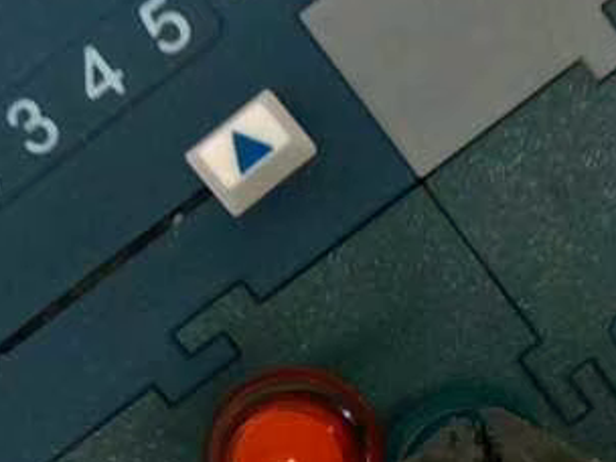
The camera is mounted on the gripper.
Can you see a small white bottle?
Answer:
Nope.
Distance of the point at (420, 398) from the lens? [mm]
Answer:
162 millimetres.
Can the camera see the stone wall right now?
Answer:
Nope.
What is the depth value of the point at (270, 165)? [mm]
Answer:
153 millimetres.
